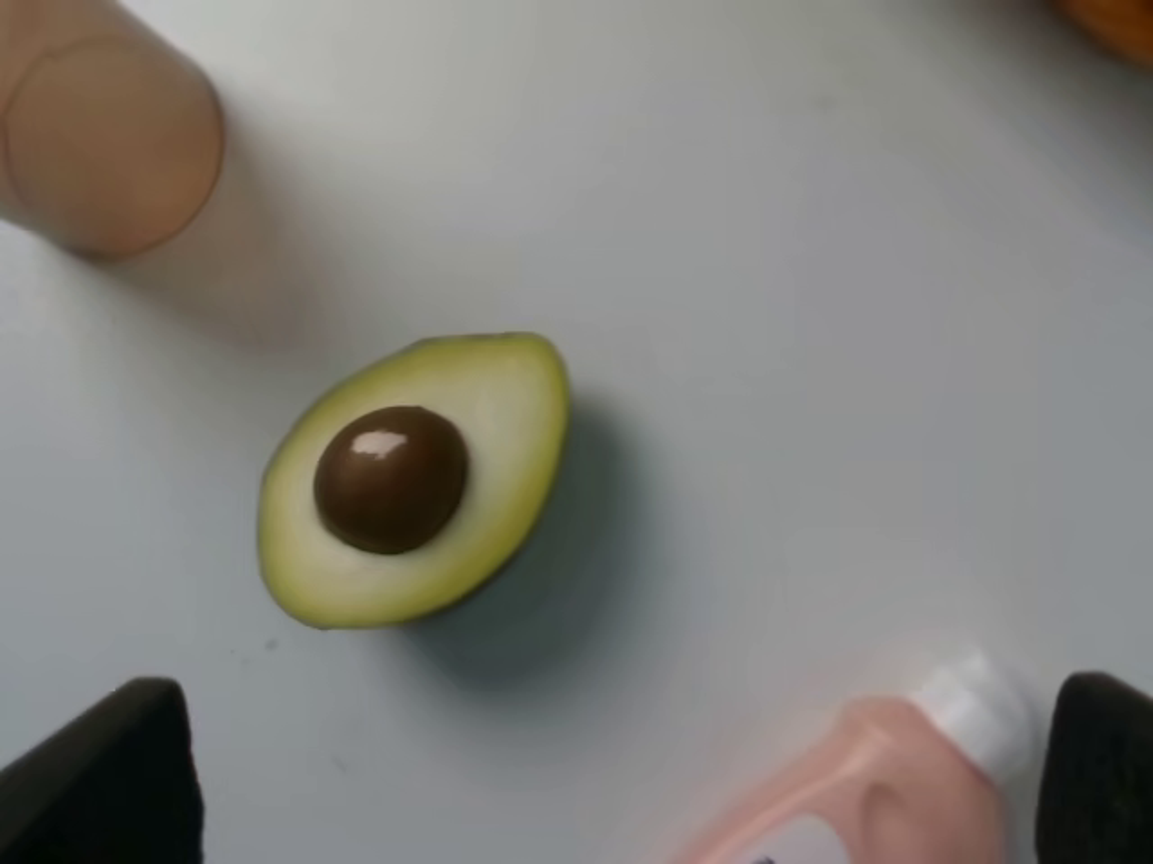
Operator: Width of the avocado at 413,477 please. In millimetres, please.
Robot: 82 millimetres
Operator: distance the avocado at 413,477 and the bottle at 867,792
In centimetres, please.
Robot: 12.3 centimetres
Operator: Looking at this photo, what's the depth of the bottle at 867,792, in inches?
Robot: 9.6 inches
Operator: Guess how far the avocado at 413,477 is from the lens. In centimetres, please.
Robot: 23.7 centimetres
